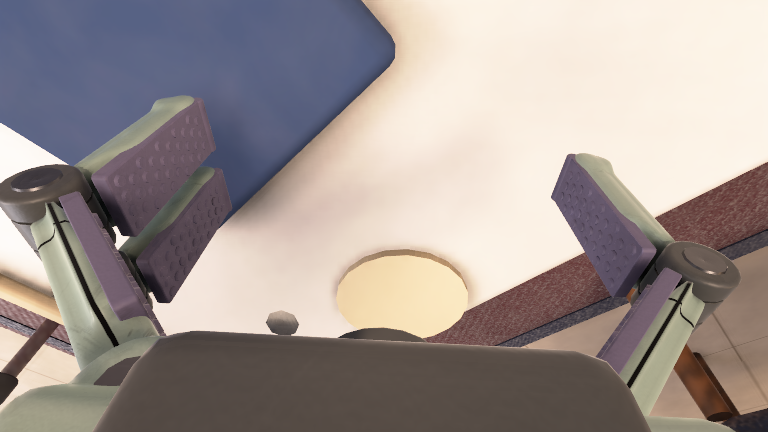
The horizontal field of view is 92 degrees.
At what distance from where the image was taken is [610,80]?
181mm

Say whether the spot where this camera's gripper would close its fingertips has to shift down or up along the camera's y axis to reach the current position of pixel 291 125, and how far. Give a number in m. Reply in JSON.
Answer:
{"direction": "up", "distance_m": 0.026}

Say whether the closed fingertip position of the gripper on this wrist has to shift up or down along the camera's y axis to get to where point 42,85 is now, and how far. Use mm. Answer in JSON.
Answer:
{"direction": "up", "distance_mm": 42}

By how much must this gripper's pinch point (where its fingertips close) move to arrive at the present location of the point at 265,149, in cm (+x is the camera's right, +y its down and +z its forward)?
(-6.1, -1.6, 5.4)

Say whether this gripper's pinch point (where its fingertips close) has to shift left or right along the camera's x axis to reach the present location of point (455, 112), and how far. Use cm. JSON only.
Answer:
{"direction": "right", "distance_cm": 3.6}

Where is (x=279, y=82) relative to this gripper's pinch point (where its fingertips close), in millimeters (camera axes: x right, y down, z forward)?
(-48, -42, 33)

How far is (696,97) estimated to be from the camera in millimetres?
185

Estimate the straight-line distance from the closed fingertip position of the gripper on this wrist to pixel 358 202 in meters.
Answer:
0.101

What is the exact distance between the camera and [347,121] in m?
0.198

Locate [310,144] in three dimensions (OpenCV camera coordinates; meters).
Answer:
(-0.041, -0.040, 0.207)

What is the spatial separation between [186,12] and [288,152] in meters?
0.070

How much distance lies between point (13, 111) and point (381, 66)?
0.178 m

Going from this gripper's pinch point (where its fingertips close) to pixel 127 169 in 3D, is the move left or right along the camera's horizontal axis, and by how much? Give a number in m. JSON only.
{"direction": "left", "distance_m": 0.062}

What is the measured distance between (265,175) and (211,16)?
0.248 ft

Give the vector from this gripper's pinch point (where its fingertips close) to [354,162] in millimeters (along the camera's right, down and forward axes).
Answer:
(-19, -13, 82)

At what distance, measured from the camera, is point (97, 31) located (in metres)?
0.153

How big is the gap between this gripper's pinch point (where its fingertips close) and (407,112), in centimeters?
7.3

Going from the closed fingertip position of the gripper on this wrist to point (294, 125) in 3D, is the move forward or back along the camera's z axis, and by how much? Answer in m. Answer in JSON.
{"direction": "forward", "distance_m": 0.045}

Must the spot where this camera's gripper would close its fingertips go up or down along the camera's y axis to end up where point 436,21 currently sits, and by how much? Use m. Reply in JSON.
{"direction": "up", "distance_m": 0.070}

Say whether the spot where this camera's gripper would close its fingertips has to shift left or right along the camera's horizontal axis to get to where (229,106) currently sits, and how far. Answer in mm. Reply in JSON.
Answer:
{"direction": "left", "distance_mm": 74}
